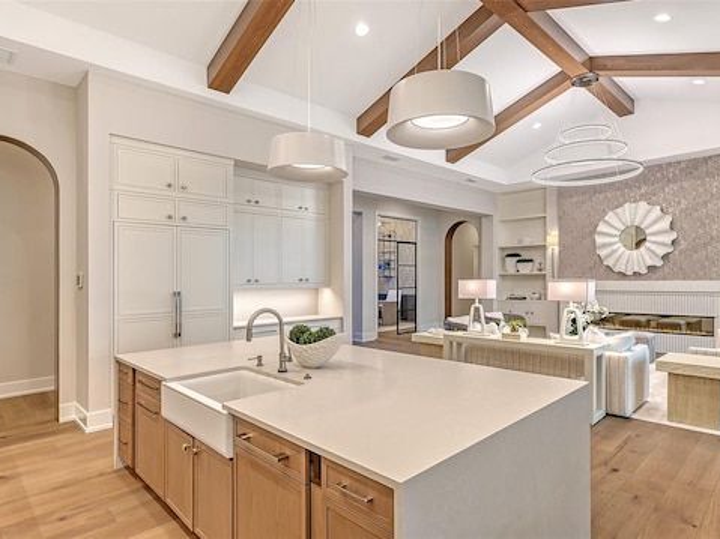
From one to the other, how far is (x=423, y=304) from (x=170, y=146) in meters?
6.89

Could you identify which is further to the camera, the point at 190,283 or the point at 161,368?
the point at 190,283

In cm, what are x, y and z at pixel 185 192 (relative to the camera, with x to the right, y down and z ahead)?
(-166, -74, 464)

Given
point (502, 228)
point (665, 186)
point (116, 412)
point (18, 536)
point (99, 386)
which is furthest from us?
point (502, 228)

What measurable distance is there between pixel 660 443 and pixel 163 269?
443 cm

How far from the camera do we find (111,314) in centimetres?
420

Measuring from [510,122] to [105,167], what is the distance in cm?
510

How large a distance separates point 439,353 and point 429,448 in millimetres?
4218

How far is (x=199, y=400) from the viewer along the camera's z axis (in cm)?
201

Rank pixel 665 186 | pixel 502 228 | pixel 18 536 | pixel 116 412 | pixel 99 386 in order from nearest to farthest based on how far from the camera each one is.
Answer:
pixel 18 536 → pixel 116 412 → pixel 99 386 → pixel 665 186 → pixel 502 228

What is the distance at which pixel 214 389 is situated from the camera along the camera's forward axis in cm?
246

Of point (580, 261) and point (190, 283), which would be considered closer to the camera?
point (190, 283)

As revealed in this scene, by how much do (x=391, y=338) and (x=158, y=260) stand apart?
5434mm

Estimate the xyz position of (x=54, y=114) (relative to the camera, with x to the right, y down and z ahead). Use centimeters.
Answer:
(-267, -137, 434)

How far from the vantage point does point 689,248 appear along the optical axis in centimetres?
682

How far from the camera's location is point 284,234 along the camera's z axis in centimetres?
590

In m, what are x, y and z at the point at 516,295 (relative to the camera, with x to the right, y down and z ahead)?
(3.27, 0.53, 9.45)

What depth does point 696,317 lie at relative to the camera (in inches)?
265

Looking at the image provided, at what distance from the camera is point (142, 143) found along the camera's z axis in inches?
172

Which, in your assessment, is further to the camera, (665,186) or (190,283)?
(665,186)

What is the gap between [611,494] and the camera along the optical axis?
8.43 feet

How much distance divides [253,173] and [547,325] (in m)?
6.10

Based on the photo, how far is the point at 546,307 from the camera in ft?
28.4
